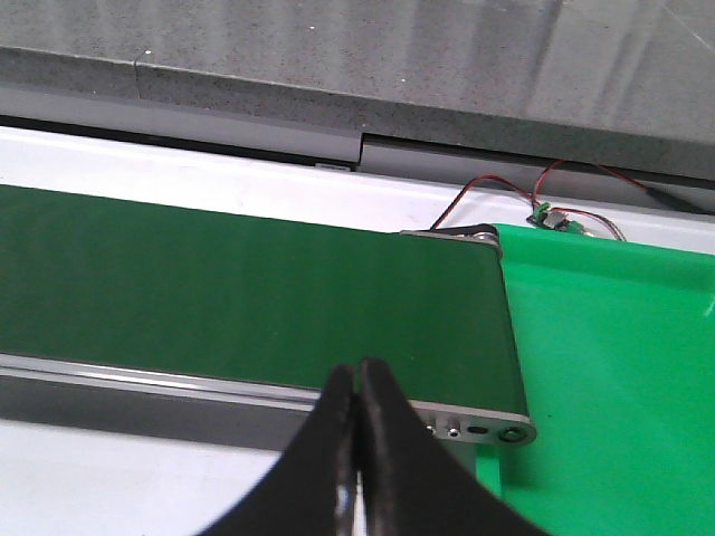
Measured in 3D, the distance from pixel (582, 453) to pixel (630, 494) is 3.4 cm.
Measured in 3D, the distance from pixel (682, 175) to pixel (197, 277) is 47.1 cm.
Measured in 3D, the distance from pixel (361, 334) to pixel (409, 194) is 25.2 cm.
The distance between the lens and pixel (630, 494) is 34.1 cm.
